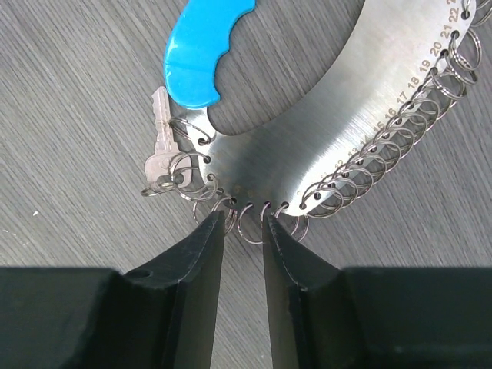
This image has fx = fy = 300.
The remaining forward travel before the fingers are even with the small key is 0.030 m.
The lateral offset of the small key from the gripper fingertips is 0.045 m to the left.
